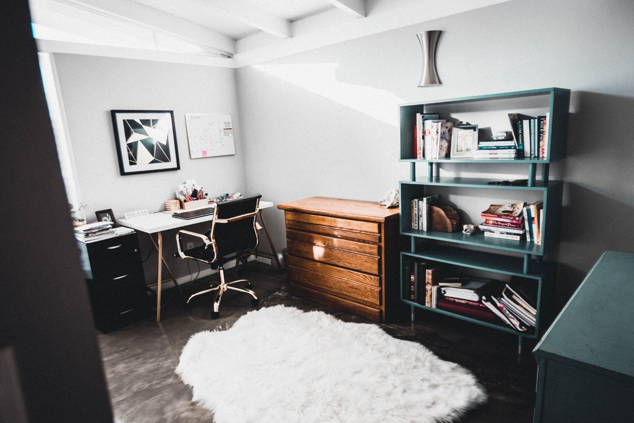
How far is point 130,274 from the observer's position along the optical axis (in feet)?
10.8

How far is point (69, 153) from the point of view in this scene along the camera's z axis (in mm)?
3425

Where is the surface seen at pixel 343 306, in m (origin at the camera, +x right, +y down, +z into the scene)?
(0.23, 0.81, 3.32)

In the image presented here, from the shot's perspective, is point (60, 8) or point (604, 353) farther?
point (60, 8)

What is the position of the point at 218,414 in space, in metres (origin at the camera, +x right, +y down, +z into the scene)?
(-0.53, 1.11, 2.12)

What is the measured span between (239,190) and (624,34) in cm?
371

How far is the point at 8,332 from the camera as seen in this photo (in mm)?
410

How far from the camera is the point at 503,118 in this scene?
9.01ft

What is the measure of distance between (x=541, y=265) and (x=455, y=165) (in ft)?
3.05

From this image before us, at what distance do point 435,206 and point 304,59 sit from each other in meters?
1.95

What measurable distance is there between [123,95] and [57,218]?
3.76m

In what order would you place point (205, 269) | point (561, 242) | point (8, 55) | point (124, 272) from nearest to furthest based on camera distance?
point (8, 55)
point (561, 242)
point (124, 272)
point (205, 269)

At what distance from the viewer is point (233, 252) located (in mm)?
3477

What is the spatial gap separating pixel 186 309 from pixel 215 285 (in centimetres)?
57

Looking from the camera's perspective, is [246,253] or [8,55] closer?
[8,55]

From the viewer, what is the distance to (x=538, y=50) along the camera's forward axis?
259cm

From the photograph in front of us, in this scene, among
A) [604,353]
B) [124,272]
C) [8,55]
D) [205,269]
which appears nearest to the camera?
[8,55]

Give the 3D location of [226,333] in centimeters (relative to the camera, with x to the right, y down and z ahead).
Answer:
(-69, 94, 301)

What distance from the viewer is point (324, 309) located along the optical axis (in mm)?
3386

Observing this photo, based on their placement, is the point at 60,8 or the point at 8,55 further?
the point at 60,8

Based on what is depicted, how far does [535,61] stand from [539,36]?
15 centimetres

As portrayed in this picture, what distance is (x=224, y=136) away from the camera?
453cm

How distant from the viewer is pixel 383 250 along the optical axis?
2.99 metres
